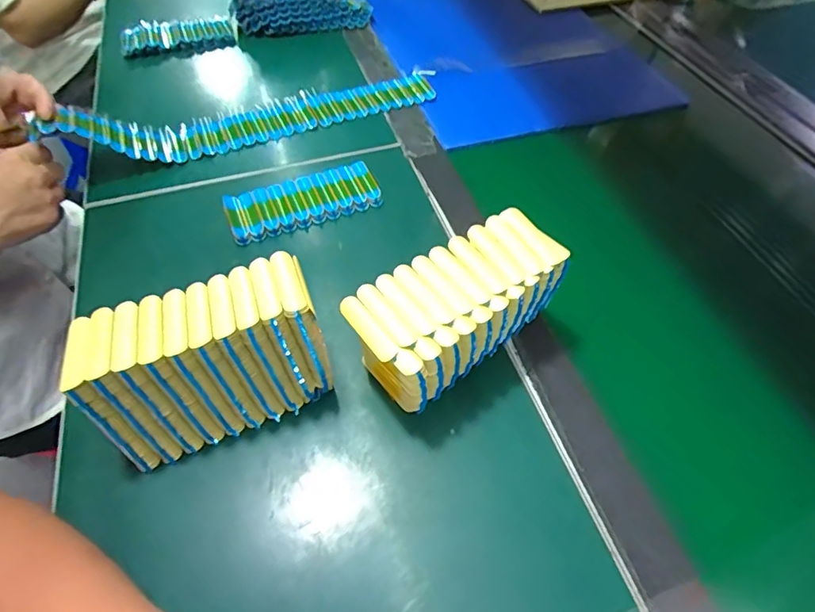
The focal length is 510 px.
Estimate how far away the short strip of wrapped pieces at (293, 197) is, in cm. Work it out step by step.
Opposite edges: (228, 224), (377, 181)
Real size ~ 16.0 cm
Size in the image = sqrt((377 - 228)**2 + (224 - 181)**2) = 155 px
Distance = focal length * real size / size in the image = 510 * 16.0 / 155 = 52.6 cm
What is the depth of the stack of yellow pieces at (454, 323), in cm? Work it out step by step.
Opposite edges: (366, 369), (538, 228)
Real size ~ 17.1 cm
Size in the image = sqrt((538 - 366)**2 + (369 - 228)**2) = 222 px
Distance = focal length * real size / size in the image = 510 * 17.1 / 222 = 39.3 cm
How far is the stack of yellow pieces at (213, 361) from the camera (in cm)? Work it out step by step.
Opposite edges: (65, 396), (316, 316)
Real size ~ 19.0 cm
Size in the image = sqrt((316 - 65)**2 + (396 - 316)**2) = 263 px
Distance = focal length * real size / size in the image = 510 * 19.0 / 263 = 36.8 cm
